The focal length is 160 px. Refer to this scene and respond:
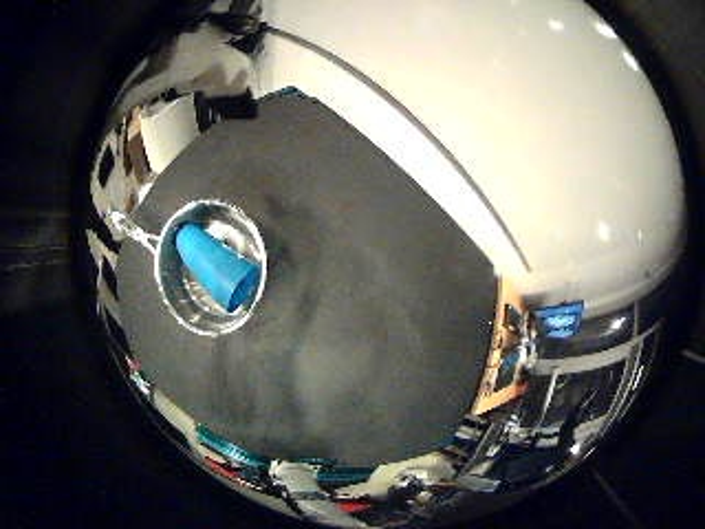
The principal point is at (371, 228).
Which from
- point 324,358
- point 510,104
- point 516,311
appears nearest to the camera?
point 324,358

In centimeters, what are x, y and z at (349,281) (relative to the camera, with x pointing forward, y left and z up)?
(32.9, 7.3, -11.8)

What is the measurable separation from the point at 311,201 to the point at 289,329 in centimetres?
26.3

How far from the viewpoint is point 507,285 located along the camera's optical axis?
2.513 feet

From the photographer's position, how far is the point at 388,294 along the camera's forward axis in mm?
366

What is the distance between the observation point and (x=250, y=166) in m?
0.285

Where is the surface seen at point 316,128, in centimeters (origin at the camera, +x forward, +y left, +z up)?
(41.5, 19.9, 28.2)

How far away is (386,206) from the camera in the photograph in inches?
17.93

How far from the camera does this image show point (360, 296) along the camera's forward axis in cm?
32.9

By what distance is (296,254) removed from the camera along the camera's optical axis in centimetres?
29.0

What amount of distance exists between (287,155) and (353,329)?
1.391ft

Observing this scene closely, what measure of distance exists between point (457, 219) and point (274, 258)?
2.138ft

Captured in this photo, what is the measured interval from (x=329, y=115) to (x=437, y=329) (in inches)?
29.15

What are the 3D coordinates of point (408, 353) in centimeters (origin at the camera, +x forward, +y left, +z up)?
(33.4, -6.1, -31.8)

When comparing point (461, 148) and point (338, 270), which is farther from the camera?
point (461, 148)

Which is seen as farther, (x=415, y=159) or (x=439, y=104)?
(x=415, y=159)

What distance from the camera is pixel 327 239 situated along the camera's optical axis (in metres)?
0.334

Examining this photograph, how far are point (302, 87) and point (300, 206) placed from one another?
509mm

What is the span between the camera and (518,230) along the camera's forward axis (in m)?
0.564

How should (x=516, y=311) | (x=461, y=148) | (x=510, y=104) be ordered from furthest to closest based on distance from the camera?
(x=516, y=311) → (x=461, y=148) → (x=510, y=104)

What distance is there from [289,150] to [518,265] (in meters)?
1.074

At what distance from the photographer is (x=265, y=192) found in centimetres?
29.1

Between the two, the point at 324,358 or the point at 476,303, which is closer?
the point at 324,358
